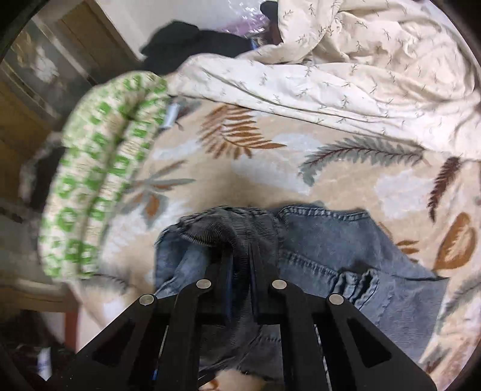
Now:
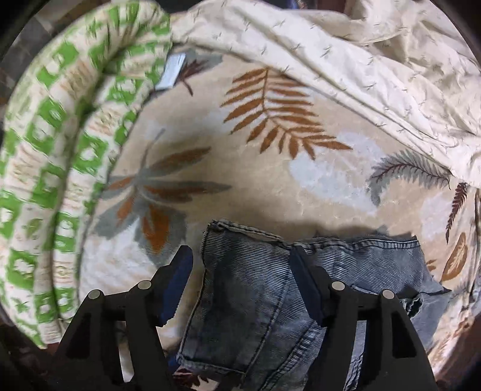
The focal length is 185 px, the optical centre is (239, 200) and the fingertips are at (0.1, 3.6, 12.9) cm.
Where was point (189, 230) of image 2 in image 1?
[169, 206]
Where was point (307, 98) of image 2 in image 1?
[252, 118]
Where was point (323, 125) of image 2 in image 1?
[262, 134]
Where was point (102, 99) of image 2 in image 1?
[128, 135]
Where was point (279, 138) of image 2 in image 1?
[227, 148]
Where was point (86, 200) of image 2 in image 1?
[115, 191]
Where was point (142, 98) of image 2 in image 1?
[151, 134]
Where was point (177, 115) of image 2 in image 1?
[172, 142]
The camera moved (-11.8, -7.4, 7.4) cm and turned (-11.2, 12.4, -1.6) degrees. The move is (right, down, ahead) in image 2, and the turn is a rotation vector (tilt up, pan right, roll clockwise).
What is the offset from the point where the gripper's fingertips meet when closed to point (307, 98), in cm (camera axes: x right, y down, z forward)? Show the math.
Same point in image 1: (252, 118)
Lens distortion: too large to triangulate
Estimated depth ~ 19.3 cm
Right of the camera ~ 8.4 cm
Down from the camera ~ -12.7 cm
Offset = (right, down, depth) - fingertips = (8.4, -12.7, 19.3) - (0.1, 3.6, 12.9) = (8.3, -16.3, 6.4) cm
Between the fingers? no
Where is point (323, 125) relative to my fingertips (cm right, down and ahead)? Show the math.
Same point in image 1: (262, 134)
Lens distortion: too large to triangulate
Estimated depth ~ 18.9 cm
Right of the camera ~ 10.0 cm
Down from the camera ~ -8.9 cm
Offset = (right, down, depth) - fingertips = (10.0, -8.9, 18.9) - (0.1, 3.6, 12.9) = (9.9, -12.5, 6.0) cm
Between the fingers? no
